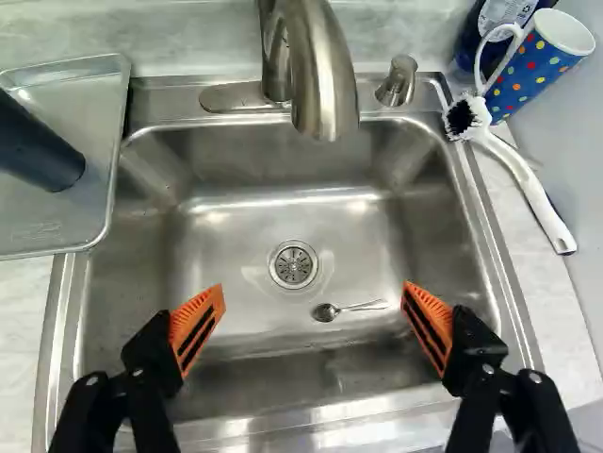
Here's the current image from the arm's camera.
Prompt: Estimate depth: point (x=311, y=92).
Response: 6.0 inches

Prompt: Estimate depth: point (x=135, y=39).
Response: 13.1 inches

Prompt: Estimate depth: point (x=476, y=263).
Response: 13.0 inches

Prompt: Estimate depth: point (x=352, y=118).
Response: 6.3 inches

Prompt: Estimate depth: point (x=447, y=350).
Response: 4.7 inches

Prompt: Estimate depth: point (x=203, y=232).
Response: 20.2 inches

